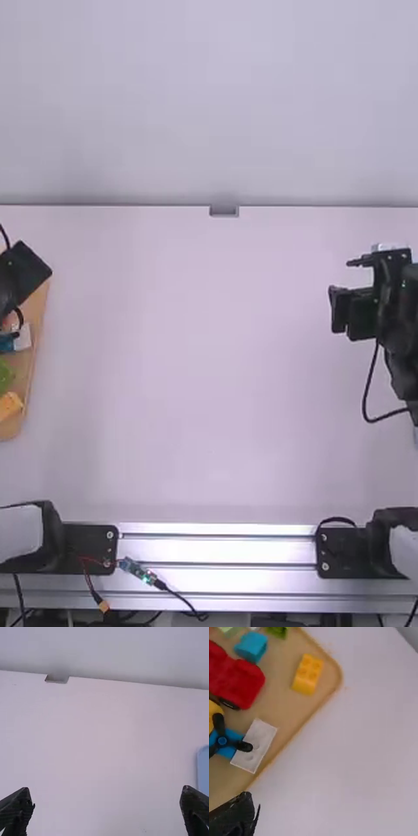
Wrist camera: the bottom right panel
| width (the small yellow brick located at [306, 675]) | 3.3 cm |
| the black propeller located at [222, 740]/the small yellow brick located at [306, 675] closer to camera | The black propeller |
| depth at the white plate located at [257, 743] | 26.1 cm |
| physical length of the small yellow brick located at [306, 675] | 5.7 cm |
